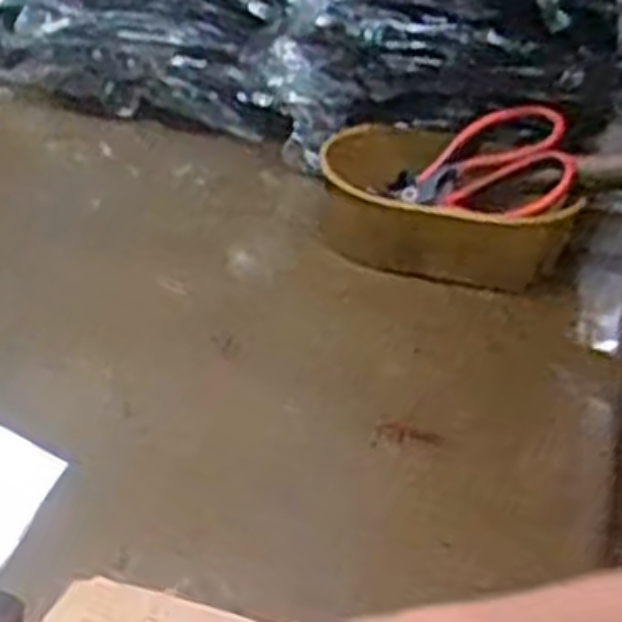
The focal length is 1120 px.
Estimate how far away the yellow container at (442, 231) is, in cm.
82.2
